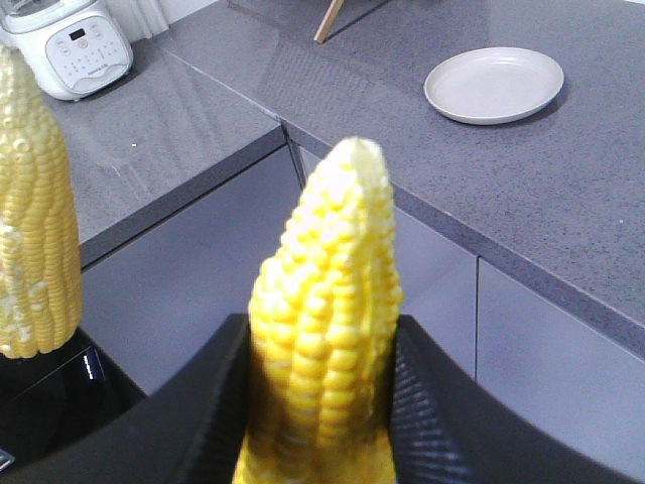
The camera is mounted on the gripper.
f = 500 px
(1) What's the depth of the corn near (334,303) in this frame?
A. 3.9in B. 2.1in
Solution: A.
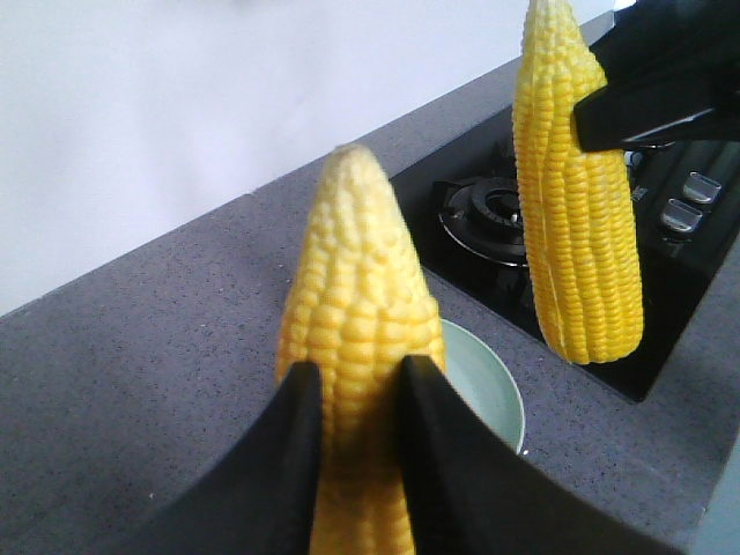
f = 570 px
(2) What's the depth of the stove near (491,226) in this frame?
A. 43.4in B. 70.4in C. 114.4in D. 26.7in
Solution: D.
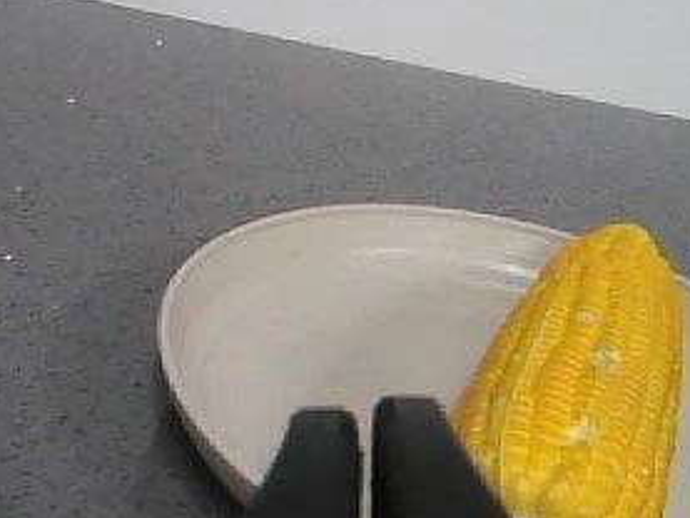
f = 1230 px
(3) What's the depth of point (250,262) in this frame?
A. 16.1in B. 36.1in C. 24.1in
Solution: A.
